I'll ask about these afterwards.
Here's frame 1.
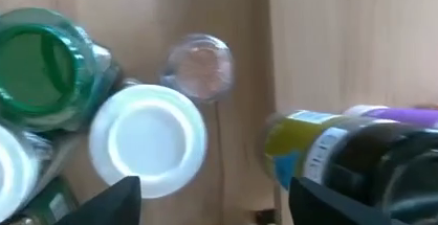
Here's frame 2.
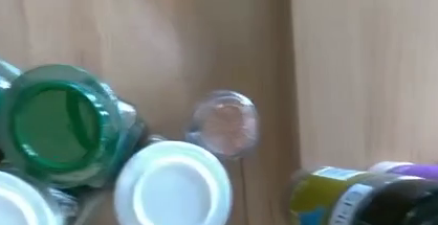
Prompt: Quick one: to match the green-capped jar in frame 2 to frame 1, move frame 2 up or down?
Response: Up.

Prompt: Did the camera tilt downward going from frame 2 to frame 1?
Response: Yes.

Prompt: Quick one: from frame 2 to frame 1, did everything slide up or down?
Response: Up.

